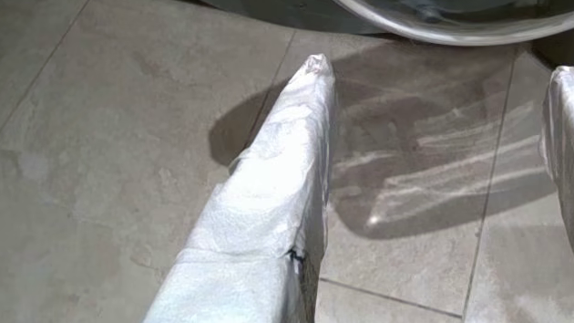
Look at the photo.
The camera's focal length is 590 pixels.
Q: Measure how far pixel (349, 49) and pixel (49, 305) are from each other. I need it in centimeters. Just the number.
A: 51.3
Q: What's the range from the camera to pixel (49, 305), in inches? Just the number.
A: 30.6
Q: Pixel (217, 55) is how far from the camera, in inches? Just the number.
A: 35.4
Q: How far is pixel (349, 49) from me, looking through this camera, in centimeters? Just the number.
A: 87.9
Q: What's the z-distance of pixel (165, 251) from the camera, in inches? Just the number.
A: 30.8
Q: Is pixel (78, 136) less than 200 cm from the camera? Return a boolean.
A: True
